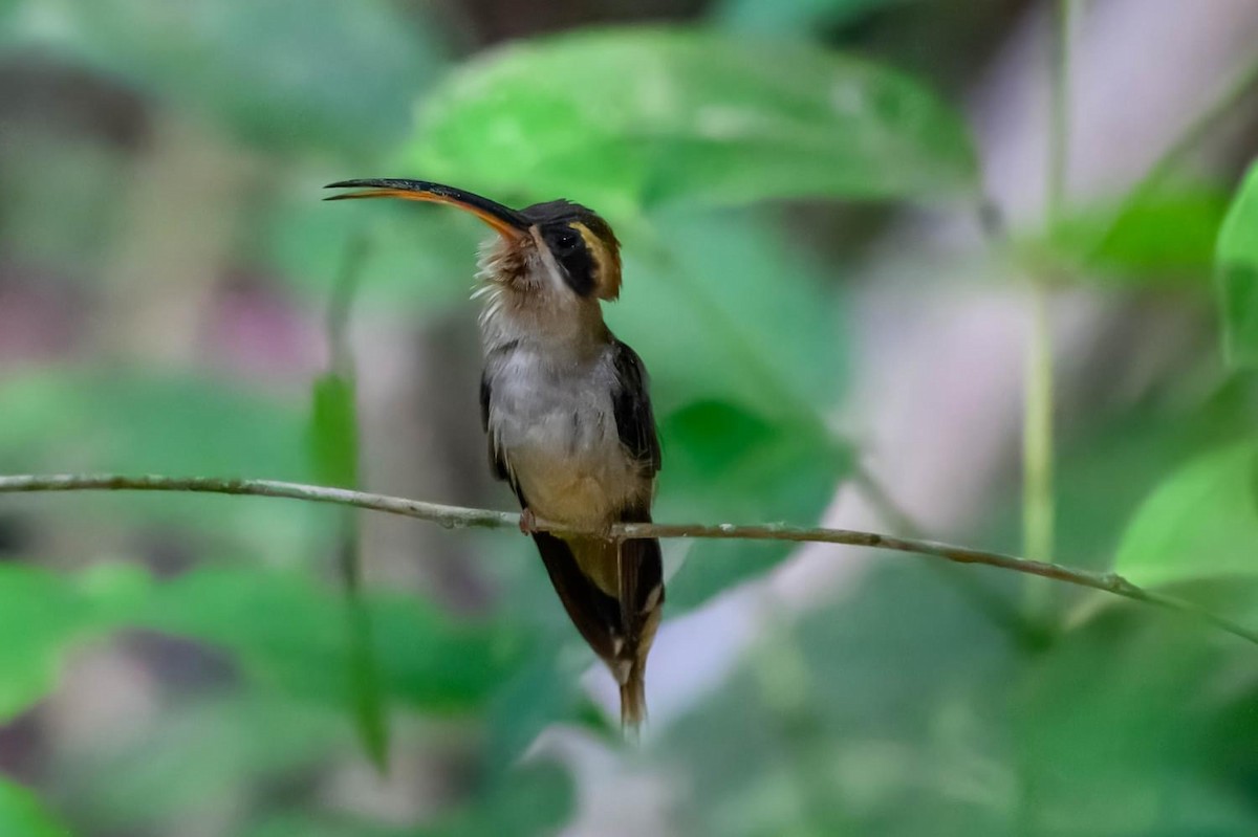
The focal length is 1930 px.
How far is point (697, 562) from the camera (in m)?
0.322
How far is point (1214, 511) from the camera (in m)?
0.300
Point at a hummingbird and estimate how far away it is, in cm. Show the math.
Location: (566, 413)
Opposite edges: (502, 205), (646, 714)
Apparent span = √((646 − 502)² + (714 − 205)²) = 529 px
True span ≈ 8.6 cm
Depth = focal length × true span / apparent span = 1930 × 8.6 / 529 = 31.4 cm
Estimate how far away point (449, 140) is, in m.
0.345
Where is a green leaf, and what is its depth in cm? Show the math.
Location: (685, 125)
Opposite edges: (423, 114), (967, 134)
Apparent span = √((967 − 423)² + (134 − 114)²) = 544 px
True span ≈ 9.9 cm
Depth = focal length × true span / apparent span = 1930 × 9.9 / 544 = 35.1 cm
